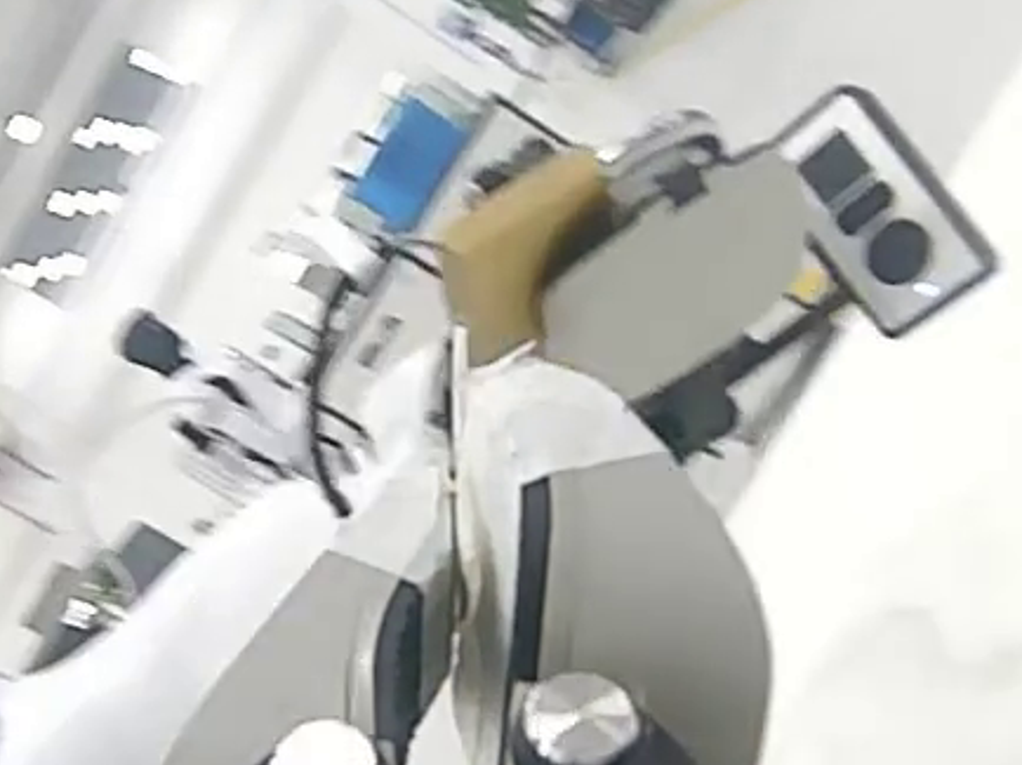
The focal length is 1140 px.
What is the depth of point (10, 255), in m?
6.55
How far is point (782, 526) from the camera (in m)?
0.63
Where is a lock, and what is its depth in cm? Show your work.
Pixel: (528, 241)
Edge pixels: (445, 301), (608, 213)
Size in pixels = √((608 - 445)² + (301 - 213)²) = 185 px
Real size ≈ 3.5 cm
Distance from the camera = focal length · real size / size in pixels = 1140 · 3.5 / 185 = 21.6 cm
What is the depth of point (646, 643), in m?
0.10
